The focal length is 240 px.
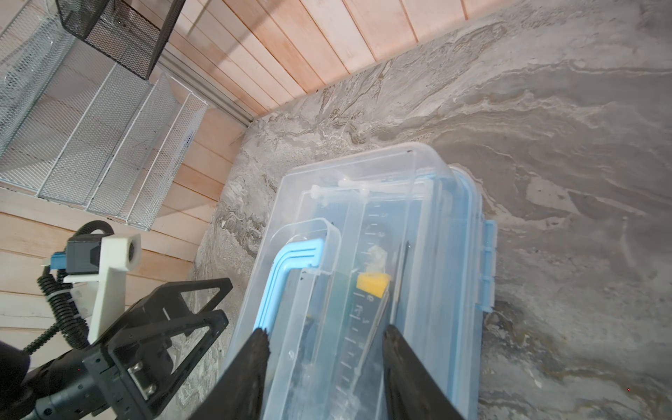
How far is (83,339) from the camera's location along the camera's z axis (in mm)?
210

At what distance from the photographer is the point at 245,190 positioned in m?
0.58

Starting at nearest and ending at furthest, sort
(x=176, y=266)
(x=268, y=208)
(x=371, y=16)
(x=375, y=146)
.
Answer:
(x=375, y=146), (x=371, y=16), (x=268, y=208), (x=176, y=266)

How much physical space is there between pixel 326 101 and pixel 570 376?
1.491 ft

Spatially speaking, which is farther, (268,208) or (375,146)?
(268,208)

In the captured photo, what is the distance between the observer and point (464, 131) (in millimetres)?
246

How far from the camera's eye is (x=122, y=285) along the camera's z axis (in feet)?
0.76

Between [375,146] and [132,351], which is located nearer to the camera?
[132,351]

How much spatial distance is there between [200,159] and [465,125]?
69.0cm

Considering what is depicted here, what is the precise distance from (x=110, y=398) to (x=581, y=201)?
0.38m

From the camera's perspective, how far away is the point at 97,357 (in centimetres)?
18.1

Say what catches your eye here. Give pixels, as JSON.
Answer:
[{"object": "blue latch", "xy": [489, 261]}]

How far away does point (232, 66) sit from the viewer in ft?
1.93

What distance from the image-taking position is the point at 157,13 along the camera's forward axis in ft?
1.68

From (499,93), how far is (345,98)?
238mm

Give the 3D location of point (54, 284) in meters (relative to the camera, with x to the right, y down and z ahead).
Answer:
(-0.242, 0.068, 0.214)

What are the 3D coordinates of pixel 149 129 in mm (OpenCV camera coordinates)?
(-420, -176, 580)

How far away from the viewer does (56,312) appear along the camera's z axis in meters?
0.21
